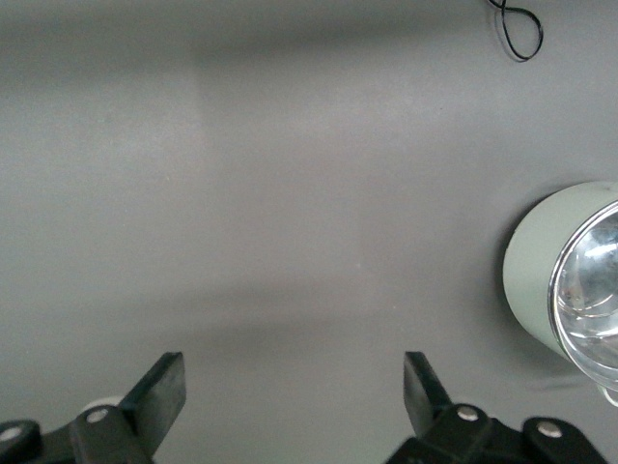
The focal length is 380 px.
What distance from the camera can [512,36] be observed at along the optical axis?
0.50 m

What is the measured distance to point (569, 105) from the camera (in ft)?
1.68

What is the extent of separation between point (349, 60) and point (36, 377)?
2.274 feet

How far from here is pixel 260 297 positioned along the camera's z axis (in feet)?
1.87

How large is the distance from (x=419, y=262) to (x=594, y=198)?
0.23 metres

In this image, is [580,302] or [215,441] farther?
[215,441]

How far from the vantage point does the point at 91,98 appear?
0.53 metres

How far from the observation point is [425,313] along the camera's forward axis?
1.865 feet

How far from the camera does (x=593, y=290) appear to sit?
0.52m

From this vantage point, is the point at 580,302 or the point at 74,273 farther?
the point at 74,273

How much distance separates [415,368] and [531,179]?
0.50 m

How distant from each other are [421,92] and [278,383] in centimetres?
48.6

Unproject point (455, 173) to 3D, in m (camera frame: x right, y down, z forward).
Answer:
(0.205, -0.085, 0.533)

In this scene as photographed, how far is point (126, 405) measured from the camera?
4.53 inches

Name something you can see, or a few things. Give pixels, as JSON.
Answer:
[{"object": "glass lid", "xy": [589, 290]}]

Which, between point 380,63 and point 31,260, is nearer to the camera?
point 380,63

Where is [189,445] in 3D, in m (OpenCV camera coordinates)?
(-0.203, 0.352, 0.616)

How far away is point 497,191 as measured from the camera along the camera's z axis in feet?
1.76
